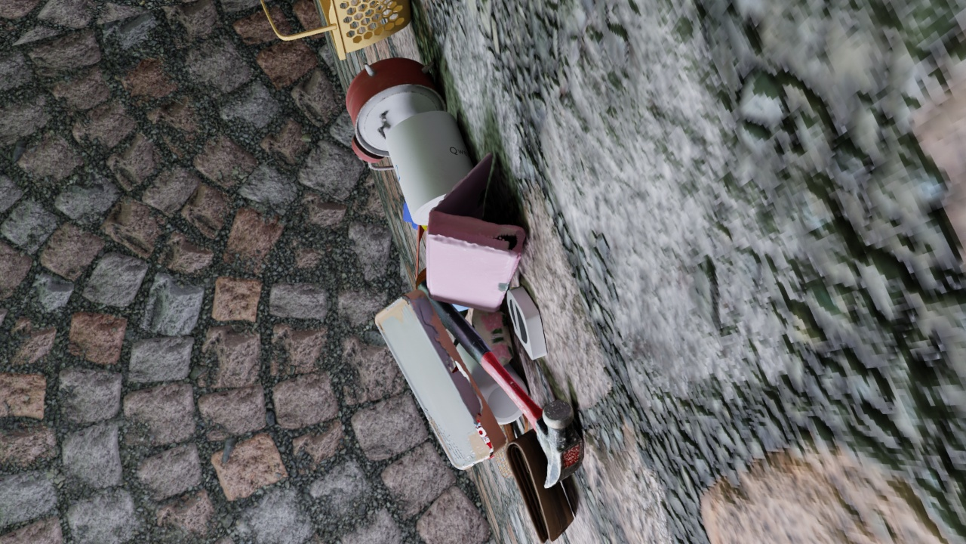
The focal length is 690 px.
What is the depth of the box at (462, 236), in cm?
73.2
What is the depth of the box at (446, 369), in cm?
85.5
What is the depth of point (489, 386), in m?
0.947
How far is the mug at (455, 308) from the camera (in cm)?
115.8
